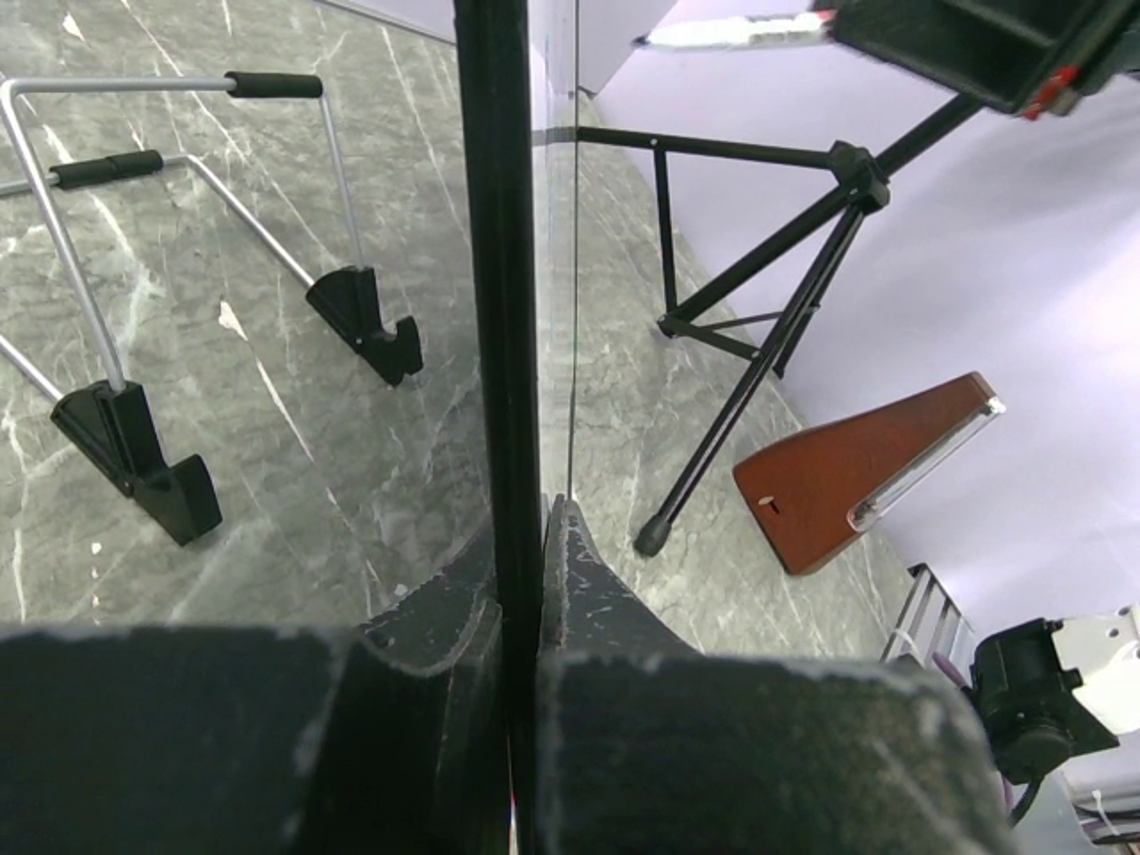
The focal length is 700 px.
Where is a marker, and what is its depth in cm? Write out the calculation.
Position in the image: (809, 27)
Edge pixels: (634, 40), (830, 27)
Size in the image = √((830 − 634)² + (40 − 27)²) = 196 px
Actual size ≈ 6.9 cm
Distance = focal length × actual size / size in the image = 700 × 6.9 / 196 = 24.6 cm
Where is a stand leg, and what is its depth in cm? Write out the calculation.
Position in the image: (654, 533)
Edge pixels: (642, 554), (861, 210)
Size in the image = √((861 − 642)² + (554 − 210)²) = 408 px
Actual size ≈ 29.5 cm
Distance = focal length × actual size / size in the image = 700 × 29.5 / 408 = 50.6 cm
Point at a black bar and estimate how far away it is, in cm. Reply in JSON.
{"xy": [777, 155], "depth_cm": 53.3}
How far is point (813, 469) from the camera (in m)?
0.57
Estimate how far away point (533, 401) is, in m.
0.08
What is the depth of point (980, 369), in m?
0.73
